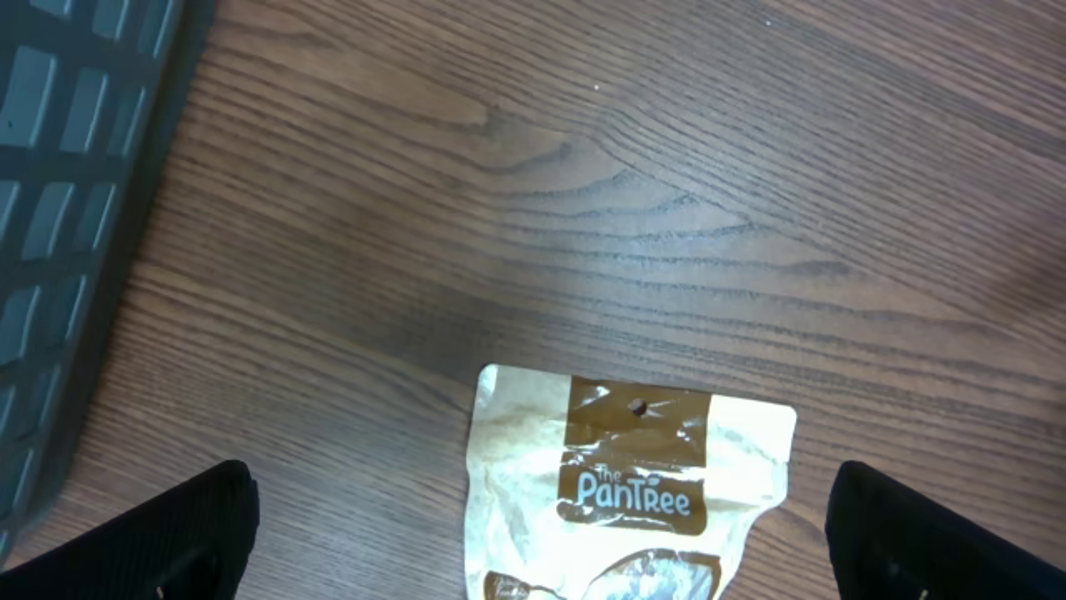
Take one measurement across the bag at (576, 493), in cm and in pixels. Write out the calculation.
Real size ≈ 14.7 cm
Endpoints: (470, 480), (756, 517)
Size in the image = √((756 - 470)² + (517 - 480)²) = 288 px
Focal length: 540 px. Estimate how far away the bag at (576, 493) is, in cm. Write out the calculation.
Distance from the camera = focal length × real size / size in the image = 540 × 14.7 / 288 = 27.6 cm
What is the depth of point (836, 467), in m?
0.274
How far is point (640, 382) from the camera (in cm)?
26.2
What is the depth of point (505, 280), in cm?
25.2
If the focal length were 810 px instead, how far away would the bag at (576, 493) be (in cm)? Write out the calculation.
Distance from the camera = focal length × real size / size in the image = 810 × 14.7 / 288 = 41.3 cm
